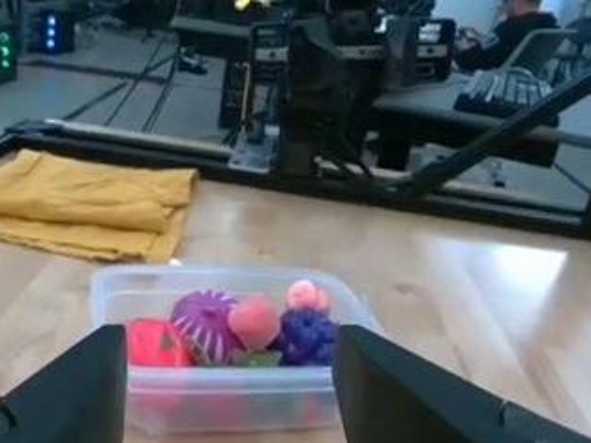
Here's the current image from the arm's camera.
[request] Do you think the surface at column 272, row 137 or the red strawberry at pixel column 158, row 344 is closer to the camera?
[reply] the red strawberry at pixel column 158, row 344
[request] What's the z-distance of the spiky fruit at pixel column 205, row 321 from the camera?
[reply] roughly 367 millimetres
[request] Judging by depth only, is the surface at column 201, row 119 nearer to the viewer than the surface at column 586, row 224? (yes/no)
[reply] no
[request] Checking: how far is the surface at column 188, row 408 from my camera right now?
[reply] roughly 316 millimetres
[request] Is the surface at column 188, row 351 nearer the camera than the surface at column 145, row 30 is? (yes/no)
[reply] yes
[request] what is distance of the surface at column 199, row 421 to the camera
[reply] roughly 325 millimetres
